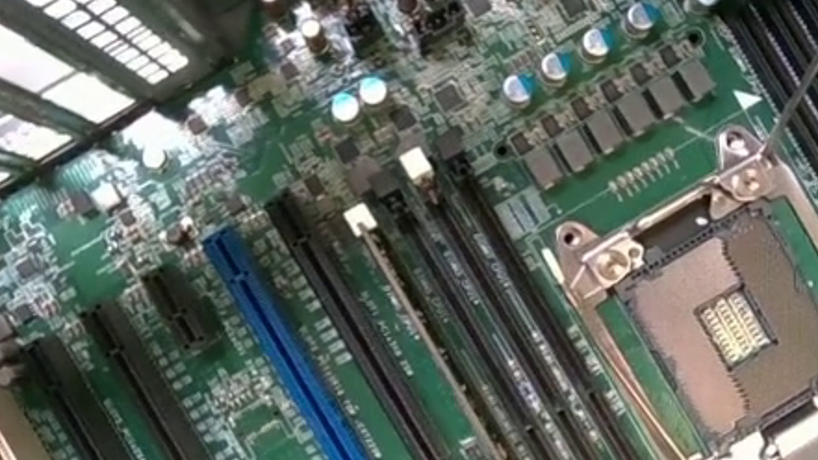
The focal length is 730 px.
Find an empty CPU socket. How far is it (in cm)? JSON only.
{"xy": [729, 329], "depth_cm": 21.8}
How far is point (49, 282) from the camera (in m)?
0.216
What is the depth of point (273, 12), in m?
0.213
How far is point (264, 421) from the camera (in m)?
0.217
